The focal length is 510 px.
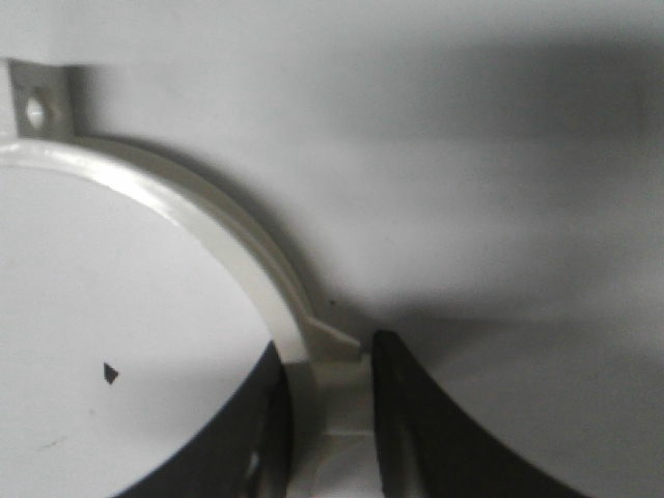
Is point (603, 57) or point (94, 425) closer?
point (603, 57)

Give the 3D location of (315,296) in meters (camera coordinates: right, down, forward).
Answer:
(-0.003, 0.015, 0.127)

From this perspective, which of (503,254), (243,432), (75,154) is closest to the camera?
(243,432)

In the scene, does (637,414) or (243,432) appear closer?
(243,432)

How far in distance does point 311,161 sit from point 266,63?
24mm

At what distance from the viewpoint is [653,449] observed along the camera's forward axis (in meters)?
0.132

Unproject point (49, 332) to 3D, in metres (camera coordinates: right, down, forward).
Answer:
(-0.072, 0.025, 0.133)

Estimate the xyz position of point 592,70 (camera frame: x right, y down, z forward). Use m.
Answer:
(0.059, -0.037, 0.115)

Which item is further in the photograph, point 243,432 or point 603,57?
point 603,57

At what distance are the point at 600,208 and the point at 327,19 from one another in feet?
0.251

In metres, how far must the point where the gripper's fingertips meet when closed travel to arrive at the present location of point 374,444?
0.030

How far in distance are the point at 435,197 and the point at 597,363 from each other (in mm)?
59

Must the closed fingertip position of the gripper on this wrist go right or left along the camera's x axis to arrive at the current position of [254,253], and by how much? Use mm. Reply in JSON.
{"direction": "left", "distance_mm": 19}

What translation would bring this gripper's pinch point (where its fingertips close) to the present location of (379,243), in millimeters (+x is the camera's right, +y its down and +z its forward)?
(9, -30, 8)

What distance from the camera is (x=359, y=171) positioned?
0.397ft

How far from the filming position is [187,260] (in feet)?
0.417

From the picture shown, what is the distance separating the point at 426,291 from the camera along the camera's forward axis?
0.415 feet

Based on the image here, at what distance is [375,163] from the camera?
121 mm

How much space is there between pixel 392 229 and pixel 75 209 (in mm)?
77

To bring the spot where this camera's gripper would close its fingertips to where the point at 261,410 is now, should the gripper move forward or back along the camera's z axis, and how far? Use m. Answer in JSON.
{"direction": "back", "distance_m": 0.032}

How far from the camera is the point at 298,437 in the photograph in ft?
0.330

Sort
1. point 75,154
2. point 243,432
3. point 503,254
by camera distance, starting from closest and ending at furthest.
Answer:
1. point 243,432
2. point 75,154
3. point 503,254

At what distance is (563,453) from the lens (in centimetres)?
13.4

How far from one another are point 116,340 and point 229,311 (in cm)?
3.1

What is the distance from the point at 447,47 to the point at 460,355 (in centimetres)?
7.4

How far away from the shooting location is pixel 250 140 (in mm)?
120

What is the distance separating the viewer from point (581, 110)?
11.7 cm
